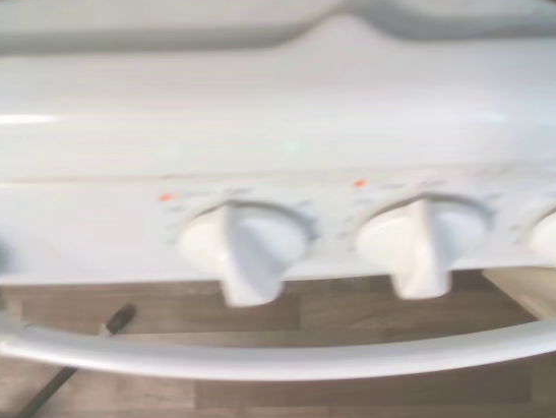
camera to pixel (551, 258) longer than camera to pixel (143, 403)? Yes or no? Answer: No.
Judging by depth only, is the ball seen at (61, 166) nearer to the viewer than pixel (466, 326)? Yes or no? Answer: Can't see any ball.
